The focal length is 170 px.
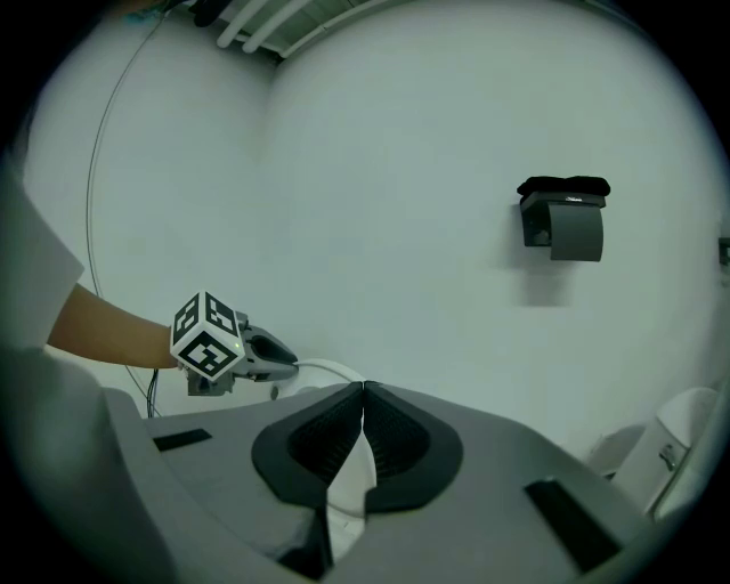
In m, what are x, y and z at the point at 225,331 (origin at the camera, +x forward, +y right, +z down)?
(0.159, -0.154, 0.040)

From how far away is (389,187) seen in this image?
1.449 feet

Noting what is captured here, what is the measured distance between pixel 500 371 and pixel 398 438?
47.4cm

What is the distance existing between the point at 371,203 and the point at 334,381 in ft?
1.54

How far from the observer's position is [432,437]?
49 mm

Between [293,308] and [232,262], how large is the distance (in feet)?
1.23

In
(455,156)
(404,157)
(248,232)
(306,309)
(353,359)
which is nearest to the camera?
(455,156)

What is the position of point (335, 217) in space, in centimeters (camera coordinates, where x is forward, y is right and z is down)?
(54.1, -9.3, -26.1)

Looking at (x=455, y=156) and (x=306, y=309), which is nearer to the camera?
(x=455, y=156)

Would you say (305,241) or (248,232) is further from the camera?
(248,232)

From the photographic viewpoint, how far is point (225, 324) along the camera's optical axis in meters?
0.17

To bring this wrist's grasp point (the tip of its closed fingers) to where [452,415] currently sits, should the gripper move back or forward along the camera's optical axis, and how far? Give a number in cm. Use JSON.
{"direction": "back", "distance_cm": 4.4}

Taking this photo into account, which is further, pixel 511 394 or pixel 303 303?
pixel 303 303

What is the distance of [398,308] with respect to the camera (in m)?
0.48

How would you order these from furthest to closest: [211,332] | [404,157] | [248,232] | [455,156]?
[248,232] → [404,157] → [455,156] → [211,332]

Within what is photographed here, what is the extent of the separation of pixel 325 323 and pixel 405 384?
351mm

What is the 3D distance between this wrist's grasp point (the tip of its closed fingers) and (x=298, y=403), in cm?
4.0

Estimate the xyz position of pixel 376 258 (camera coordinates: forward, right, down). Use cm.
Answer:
(49.3, 3.8, -10.8)

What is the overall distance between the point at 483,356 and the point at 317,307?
55.9cm

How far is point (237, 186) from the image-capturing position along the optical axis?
0.67 meters

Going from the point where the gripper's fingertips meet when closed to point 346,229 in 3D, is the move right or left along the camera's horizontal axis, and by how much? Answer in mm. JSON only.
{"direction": "left", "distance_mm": 50}

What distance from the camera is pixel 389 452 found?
0.237 feet

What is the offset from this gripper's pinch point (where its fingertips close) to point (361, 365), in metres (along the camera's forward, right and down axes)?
(0.469, -0.003, 0.192)

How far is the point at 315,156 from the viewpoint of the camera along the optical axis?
0.55 m

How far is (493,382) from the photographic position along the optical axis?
1.230 ft

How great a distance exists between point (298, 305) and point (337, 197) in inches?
17.35

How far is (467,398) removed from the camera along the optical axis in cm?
41.4
